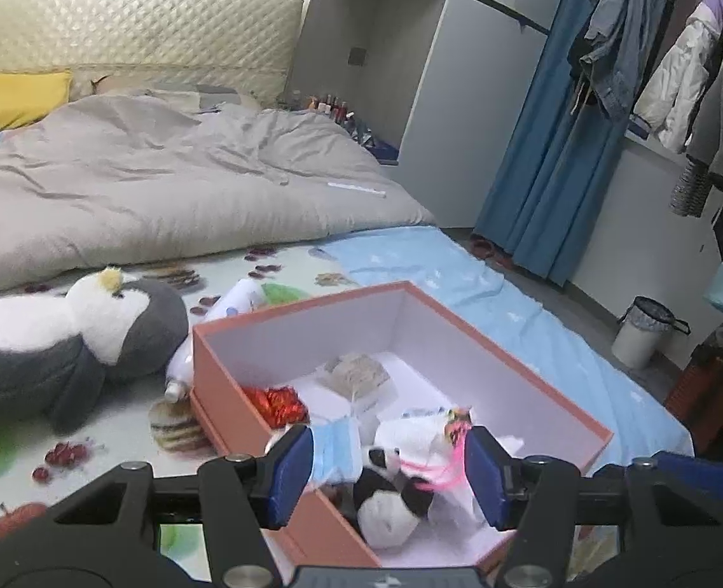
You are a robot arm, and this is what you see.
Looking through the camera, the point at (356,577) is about 5.8 cm away.
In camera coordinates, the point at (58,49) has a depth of 140.8 cm.
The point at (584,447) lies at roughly 47.1 cm from the camera.
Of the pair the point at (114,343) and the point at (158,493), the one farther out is the point at (114,343).
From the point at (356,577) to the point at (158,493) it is 5.1 cm.
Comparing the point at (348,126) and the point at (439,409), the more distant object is the point at (348,126).
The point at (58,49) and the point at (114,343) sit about 167.9 cm from each other.
